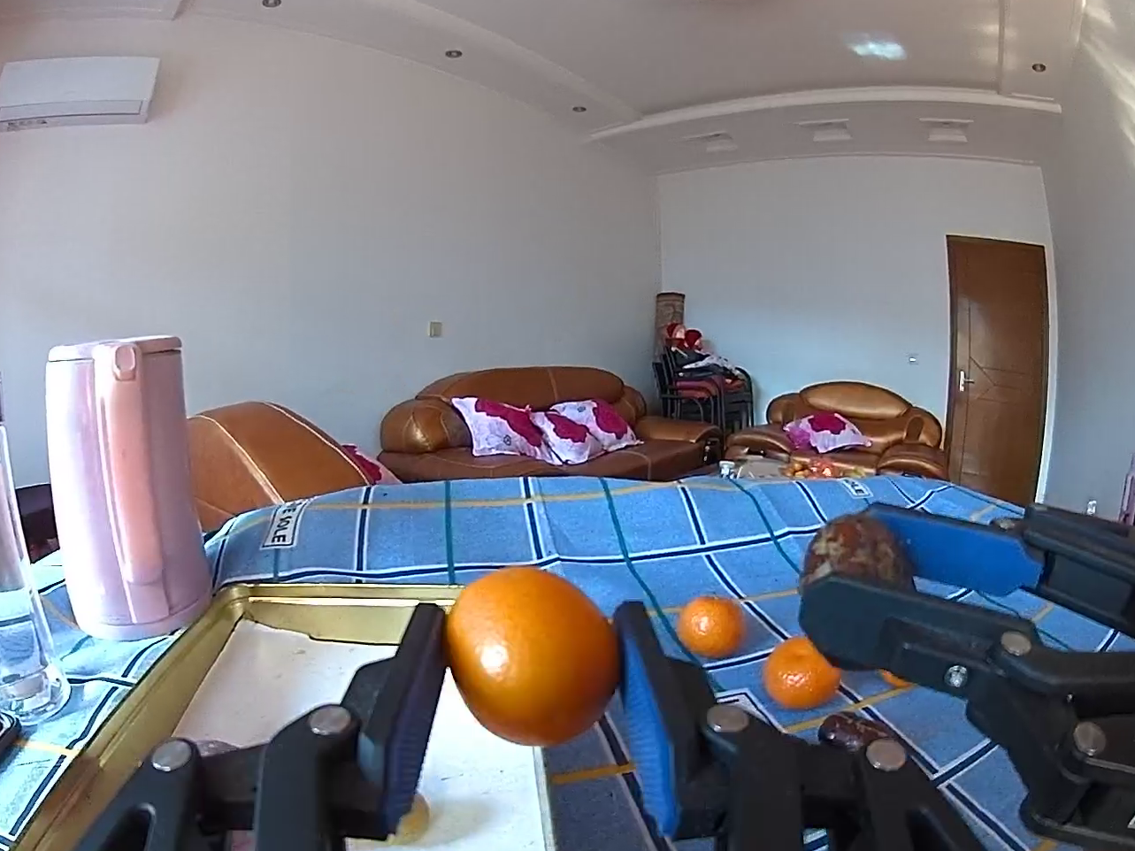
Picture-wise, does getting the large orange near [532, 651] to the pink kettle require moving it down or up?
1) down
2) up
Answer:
2)
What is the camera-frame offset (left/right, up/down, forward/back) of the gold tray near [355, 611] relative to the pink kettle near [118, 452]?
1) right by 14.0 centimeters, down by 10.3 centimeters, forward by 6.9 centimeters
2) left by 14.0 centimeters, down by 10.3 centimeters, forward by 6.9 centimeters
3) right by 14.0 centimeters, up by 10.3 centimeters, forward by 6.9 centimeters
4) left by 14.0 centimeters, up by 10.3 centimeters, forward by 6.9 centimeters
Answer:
1)
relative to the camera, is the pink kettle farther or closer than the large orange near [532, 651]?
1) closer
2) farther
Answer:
2)
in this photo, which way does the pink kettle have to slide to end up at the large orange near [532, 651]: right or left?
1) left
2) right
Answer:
2)
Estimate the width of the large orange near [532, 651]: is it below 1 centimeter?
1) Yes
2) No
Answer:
2)
